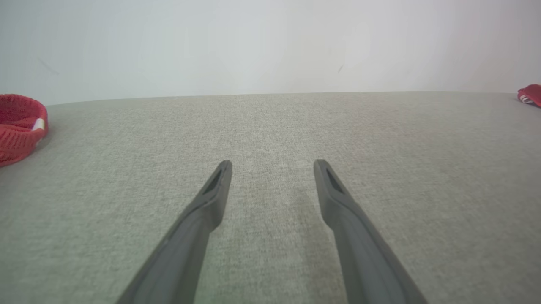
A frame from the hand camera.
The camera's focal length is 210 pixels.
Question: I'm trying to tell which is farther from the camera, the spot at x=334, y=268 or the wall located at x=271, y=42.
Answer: the wall located at x=271, y=42

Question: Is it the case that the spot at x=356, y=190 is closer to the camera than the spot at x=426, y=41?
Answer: yes

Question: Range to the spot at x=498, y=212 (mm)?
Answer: ~120 millimeters

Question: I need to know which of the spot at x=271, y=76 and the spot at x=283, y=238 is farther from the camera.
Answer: the spot at x=271, y=76

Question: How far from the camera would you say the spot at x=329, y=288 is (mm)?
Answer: ~87 millimeters

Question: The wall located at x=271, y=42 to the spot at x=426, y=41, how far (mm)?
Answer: ~357 millimeters

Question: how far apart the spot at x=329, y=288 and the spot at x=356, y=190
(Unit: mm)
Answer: ~63 millimeters

